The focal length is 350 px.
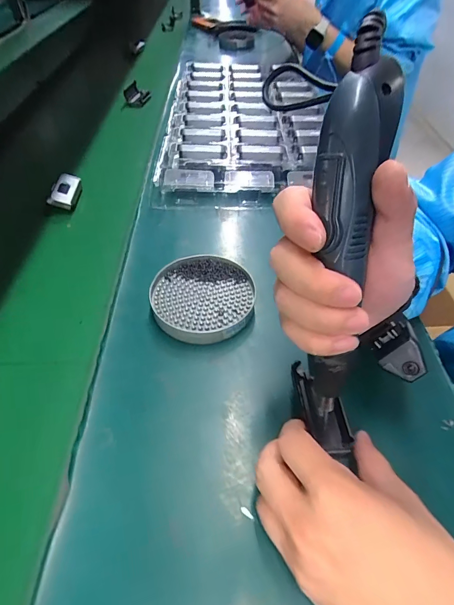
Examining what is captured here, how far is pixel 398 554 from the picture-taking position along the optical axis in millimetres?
178

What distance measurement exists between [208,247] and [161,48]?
924 mm

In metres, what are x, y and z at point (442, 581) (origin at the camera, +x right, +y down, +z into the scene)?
(0.106, 0.137, 0.172)

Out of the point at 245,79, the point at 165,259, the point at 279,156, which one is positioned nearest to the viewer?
the point at 165,259

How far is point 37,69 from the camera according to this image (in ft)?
3.142

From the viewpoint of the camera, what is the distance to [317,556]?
7.39 inches

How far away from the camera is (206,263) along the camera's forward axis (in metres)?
0.415

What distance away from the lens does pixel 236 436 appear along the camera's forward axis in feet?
0.972

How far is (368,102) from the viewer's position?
18.2 centimetres

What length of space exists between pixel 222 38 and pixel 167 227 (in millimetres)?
882

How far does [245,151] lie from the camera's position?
0.530 m

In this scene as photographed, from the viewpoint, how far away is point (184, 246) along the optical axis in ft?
1.579

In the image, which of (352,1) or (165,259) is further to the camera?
(352,1)

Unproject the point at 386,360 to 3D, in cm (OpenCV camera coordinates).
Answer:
(12.4, 4.5, 27.0)

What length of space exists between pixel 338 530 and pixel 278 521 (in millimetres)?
40

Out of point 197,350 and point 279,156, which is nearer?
point 197,350

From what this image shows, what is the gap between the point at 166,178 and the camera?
0.530 metres

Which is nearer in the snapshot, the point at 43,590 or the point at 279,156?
the point at 43,590

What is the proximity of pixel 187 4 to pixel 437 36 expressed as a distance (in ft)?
3.987

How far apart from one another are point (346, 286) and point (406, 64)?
903 millimetres

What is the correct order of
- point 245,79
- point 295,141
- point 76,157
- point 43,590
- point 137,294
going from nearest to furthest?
point 43,590 → point 137,294 → point 295,141 → point 245,79 → point 76,157

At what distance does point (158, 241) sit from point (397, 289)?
0.338 m

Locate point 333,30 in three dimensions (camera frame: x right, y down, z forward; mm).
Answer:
(249, -638, 819)
